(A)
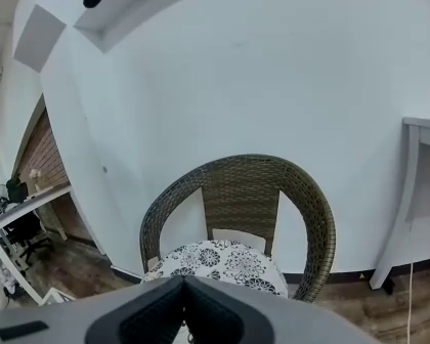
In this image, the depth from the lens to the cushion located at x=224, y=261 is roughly 17.3 inches.
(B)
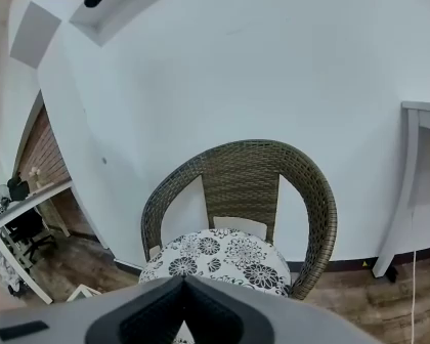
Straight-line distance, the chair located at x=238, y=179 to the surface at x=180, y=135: 11.5 inches.
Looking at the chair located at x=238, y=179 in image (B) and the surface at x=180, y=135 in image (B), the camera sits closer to the chair located at x=238, y=179 in image (B).
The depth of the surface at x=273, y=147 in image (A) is 20.8 inches.
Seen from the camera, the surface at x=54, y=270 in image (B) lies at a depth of 31.8 inches.
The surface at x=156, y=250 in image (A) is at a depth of 18.4 inches.
